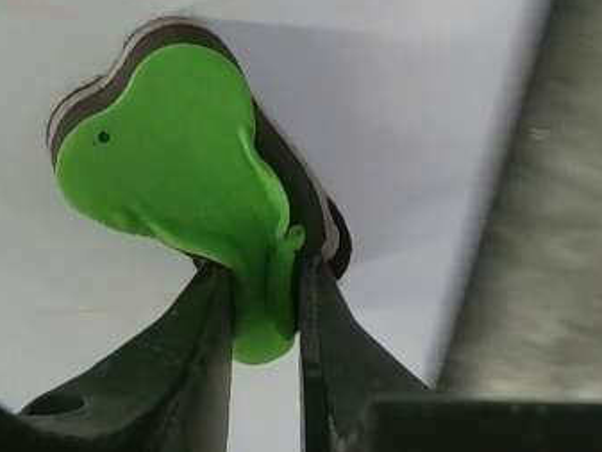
What is the depth value of pixel (518, 259) (centimetres)? Leave out the unit.
20.2
From where this photo was taken, how far away is pixel (506, 390) (centimetres)? Leave out the unit.
22.4
What depth would a depth sensor at the camera report for pixel (65, 283) (centimetres)? Leave out the unit.
16.7
How much depth separates pixel (208, 93) from pixel (470, 188) (centimetres)? Leave out the unit.
7.0
